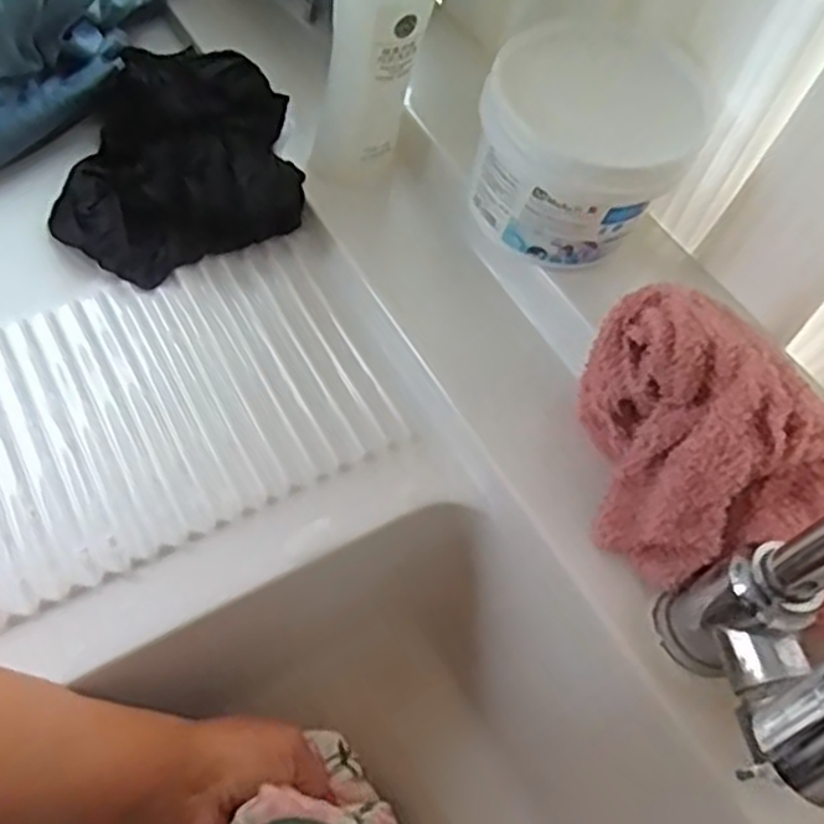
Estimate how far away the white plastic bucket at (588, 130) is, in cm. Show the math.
Opposite edges: (579, 20), (579, 267)
Physical span ≈ 15.0 cm
Span in the image = 267 - 20 = 247 px
Focal length ≈ 840 px
Depth = focal length * physical span / span in the image = 840 * 15.0 / 247 = 51.0 cm
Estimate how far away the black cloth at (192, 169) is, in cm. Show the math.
Opposite edges: (51, 209), (304, 209)
Physical span ≈ 18.2 cm
Span in the image = 304 - 51 = 253 px
Depth = focal length * physical span / span in the image = 840 * 18.2 / 253 = 60.4 cm
